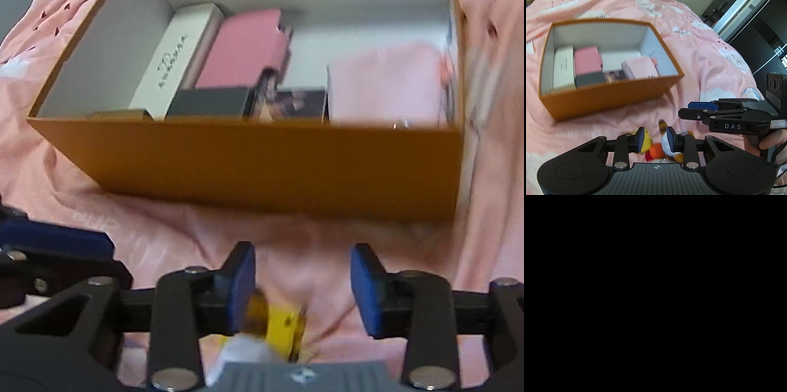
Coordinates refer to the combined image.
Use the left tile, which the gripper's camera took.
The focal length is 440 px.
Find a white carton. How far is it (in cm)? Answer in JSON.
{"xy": [181, 66], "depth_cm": 38.6}
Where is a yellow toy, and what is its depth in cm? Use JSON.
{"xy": [280, 331], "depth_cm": 26.3}
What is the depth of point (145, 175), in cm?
30.5
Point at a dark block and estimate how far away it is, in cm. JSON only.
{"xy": [207, 104], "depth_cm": 34.5}
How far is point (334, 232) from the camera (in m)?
0.295
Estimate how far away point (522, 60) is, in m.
0.256
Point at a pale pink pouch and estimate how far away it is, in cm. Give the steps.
Location: (386, 86)
Edges: (328, 85), (442, 82)
Size in the image = sqrt((442 - 328)**2 + (85 - 82)**2) = 114 px
Real size ~ 8.2 cm
Depth = focal length * real size / size in the image = 440 * 8.2 / 114 = 31.6 cm
